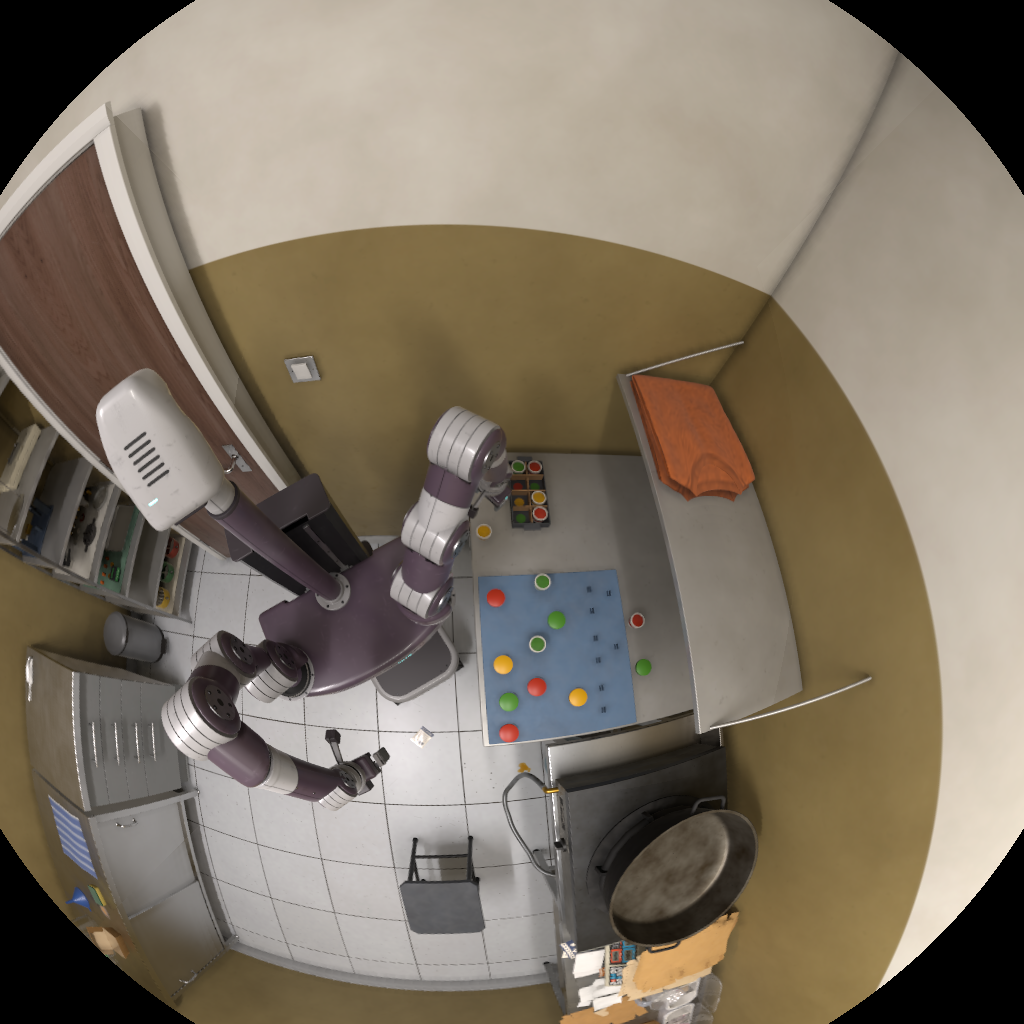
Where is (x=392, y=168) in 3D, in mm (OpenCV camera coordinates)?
(-203, -584, 395)

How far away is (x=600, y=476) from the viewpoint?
4.007 ft

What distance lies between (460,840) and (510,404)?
1953mm

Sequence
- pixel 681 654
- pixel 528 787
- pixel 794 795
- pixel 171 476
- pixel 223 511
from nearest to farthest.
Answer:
pixel 171 476 < pixel 223 511 < pixel 794 795 < pixel 681 654 < pixel 528 787

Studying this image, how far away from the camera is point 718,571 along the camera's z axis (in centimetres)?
68.3

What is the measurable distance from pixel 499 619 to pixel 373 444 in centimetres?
68.3

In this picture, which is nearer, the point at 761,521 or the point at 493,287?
the point at 493,287

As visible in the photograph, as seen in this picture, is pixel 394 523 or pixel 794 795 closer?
pixel 794 795

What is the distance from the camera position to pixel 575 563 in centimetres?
107.1

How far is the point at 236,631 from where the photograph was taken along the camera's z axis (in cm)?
153.1

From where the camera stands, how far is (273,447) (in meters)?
0.997

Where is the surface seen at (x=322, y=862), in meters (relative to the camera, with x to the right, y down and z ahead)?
(-0.979, 1.812, 1.053)

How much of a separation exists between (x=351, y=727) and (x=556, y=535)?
1395mm

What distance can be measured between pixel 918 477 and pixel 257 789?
2681 mm

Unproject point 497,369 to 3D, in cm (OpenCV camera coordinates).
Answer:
(-3.7, -36.7, 88.6)

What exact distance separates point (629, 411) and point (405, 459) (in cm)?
76.0

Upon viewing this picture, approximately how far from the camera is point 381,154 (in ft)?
1.200

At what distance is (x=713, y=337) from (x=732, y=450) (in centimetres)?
30.9

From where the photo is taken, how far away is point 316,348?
73.6cm

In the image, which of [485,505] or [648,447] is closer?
[648,447]

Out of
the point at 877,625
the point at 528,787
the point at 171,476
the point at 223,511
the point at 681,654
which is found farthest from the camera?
the point at 528,787

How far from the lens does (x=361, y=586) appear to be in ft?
2.525

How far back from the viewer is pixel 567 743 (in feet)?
2.749
